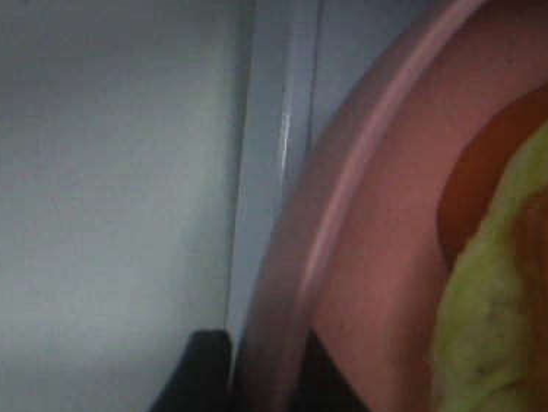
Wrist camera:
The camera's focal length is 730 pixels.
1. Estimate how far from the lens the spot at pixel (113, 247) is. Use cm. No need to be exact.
23
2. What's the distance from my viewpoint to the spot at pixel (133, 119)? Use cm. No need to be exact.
23
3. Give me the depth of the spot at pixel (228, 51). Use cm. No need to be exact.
25
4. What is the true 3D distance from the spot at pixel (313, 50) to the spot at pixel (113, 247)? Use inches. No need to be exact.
3
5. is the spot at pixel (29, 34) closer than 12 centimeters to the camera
no
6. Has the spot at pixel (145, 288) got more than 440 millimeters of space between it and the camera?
no
